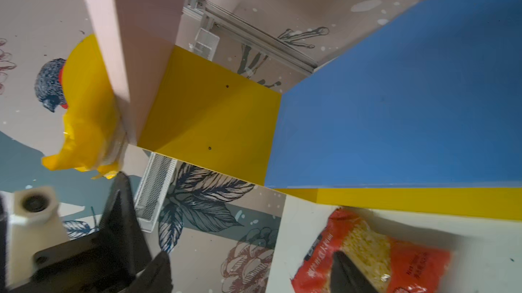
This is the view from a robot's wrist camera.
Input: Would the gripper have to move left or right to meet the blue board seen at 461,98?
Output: right
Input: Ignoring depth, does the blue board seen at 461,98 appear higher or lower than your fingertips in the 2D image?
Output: higher
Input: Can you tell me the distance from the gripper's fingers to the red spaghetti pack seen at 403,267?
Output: roughly 29.0 cm
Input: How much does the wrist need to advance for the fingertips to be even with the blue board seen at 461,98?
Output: roughly 13.6 cm
